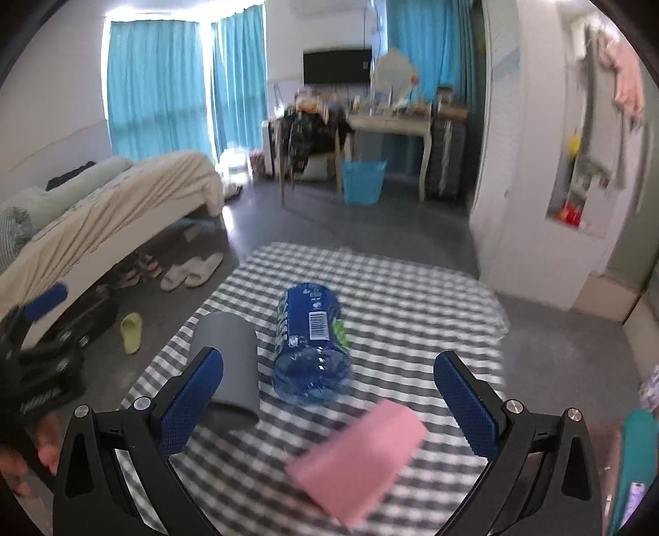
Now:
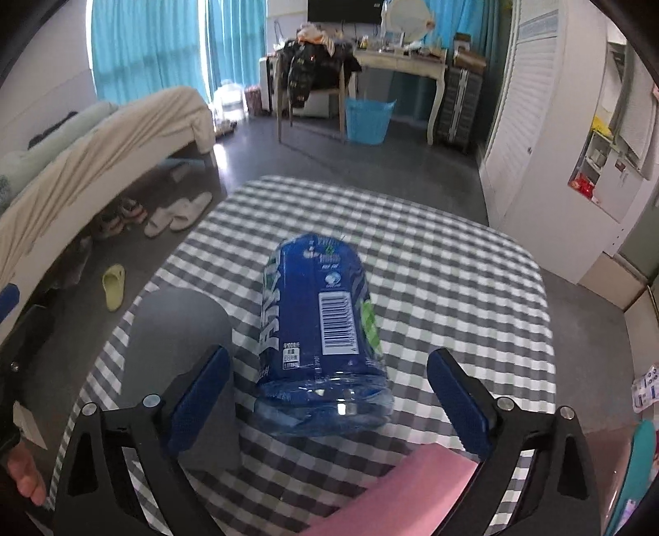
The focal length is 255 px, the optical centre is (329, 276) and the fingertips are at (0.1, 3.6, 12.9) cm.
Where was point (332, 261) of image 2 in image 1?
[317, 296]
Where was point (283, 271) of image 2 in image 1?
[289, 301]
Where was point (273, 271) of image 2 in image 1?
[283, 303]
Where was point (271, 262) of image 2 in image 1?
[281, 300]
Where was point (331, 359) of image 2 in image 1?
[314, 342]
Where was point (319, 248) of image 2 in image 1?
[310, 289]
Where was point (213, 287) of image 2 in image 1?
[241, 319]
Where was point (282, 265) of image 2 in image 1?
[288, 298]
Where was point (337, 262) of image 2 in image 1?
[319, 296]
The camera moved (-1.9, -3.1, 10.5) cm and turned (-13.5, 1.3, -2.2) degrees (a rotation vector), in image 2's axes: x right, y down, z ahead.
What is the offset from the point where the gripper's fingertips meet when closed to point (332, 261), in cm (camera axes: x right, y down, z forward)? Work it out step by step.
In image 1: (317, 296)
Lens distortion: small
With the camera's turn undone = (317, 296) rotated by (13.5, -1.3, 2.2) degrees = (311, 235)
Disparity in y = 235 - 261 = -26 px
Pixels from centre = 235 - 276 = -41 px
Depth = (focal length · move down - pixels from centre · move ahead) / disparity = (255 · (-3.1) - (-41) · 10.5) / (-26) = (-790.5 - (-430.5)) / (-26) = -360 / (-26) = 13.8 cm
Right of the camera = (x - centre x) · depth / focal length = (332 - 329) · 13.8 / 255 = 0.2 cm
Down from the camera = (y - centre y) · depth / focal length = (261 - 276) · 13.8 / 255 = -0.8 cm
From the fingertips = (right, down, depth) - fingertips = (0.2, -0.8, 13.8) - (0.1, 3.6, 12.9) = (0.1, -4.4, 0.9) cm
Between the fingers? no
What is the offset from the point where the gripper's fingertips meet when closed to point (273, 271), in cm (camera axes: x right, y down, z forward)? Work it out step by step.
In image 1: (283, 303)
Lens distortion: small
With the camera's turn undone = (283, 303) rotated by (13.5, -1.3, 2.2) degrees = (277, 241)
Disparity in y = 241 - 271 = -30 px
Pixels from centre = 241 - 276 = -35 px
Depth = (focal length · move down - pixels from centre · move ahead) / disparity = (255 · (-3.1) - (-35) · 10.5) / (-30) = (-790.5 - (-367.5)) / (-30) = -423 / (-30) = 14.1 cm
Right of the camera = (x - centre x) · depth / focal length = (273 - 329) · 14.1 / 255 = -3.1 cm
Down from the camera = (y - centre y) · depth / focal length = (271 - 276) · 14.1 / 255 = -0.3 cm
From the fingertips = (right, down, depth) - fingertips = (-3.1, -0.3, 14.1) - (0.1, 3.6, 12.9) = (-3.2, -3.9, 1.2) cm
Between the fingers? no
